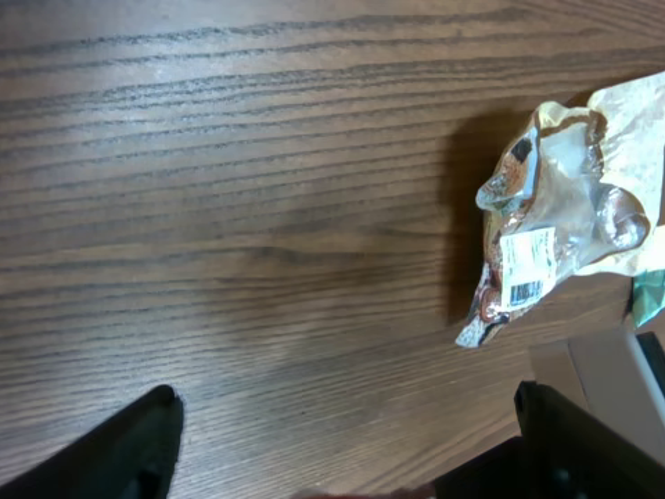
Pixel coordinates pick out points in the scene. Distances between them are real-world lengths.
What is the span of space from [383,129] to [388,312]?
0.342 ft

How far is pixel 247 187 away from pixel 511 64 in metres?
0.170

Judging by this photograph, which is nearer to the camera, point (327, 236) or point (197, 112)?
point (197, 112)

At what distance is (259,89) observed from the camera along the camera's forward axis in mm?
194

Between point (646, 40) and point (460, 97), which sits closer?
point (460, 97)

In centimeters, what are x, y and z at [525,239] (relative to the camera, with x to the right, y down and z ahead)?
(11.5, -0.6, 26.4)

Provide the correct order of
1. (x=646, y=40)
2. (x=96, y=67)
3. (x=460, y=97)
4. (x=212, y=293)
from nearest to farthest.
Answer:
(x=96, y=67), (x=212, y=293), (x=460, y=97), (x=646, y=40)

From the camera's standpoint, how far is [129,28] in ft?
0.544

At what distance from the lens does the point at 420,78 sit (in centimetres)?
22.9

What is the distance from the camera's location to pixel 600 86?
0.296m

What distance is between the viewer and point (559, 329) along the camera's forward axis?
13.95 inches

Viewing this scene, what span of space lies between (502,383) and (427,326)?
0.343 feet

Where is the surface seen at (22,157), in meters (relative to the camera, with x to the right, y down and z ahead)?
(-0.110, -0.033, 0.162)

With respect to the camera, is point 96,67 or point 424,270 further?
point 424,270

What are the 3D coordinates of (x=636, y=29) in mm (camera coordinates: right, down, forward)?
(207, -150, 297)

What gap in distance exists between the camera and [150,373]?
0.677 feet

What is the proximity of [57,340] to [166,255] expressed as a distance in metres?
0.054

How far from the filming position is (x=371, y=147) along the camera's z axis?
0.745ft

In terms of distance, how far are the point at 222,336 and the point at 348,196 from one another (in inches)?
3.64

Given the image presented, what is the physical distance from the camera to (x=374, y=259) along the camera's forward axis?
0.812ft

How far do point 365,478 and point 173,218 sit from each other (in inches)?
8.40

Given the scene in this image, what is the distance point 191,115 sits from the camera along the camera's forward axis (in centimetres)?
18.4

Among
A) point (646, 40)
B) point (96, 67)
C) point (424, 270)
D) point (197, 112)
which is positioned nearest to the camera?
point (96, 67)
